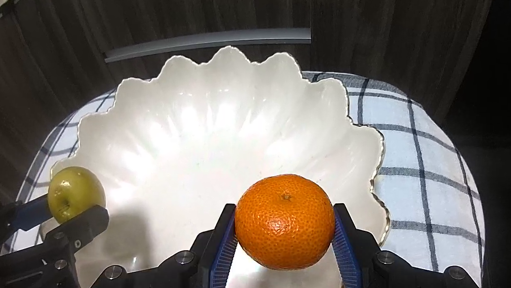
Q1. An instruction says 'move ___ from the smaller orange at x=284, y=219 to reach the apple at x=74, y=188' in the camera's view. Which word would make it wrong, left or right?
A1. right

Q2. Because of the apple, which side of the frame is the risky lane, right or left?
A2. left

